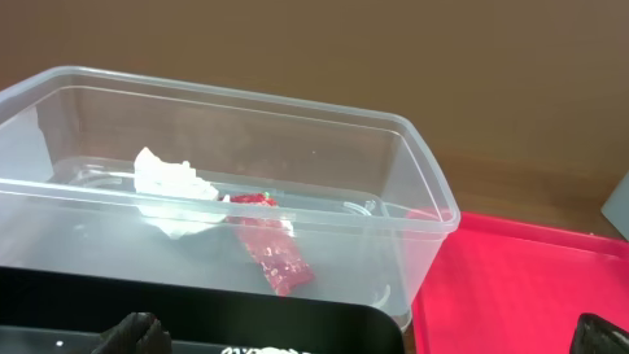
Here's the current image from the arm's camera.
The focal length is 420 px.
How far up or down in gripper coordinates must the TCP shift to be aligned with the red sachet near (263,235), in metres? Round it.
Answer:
0.07 metres down
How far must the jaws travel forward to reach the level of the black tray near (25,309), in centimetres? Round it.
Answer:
around 12 centimetres
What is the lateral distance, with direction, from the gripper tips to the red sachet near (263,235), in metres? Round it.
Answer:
0.06 metres left
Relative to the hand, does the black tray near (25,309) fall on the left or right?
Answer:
left
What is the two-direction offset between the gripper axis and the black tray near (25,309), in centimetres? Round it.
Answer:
20 centimetres left / 10 centimetres down
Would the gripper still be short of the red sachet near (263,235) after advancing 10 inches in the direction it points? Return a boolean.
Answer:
false
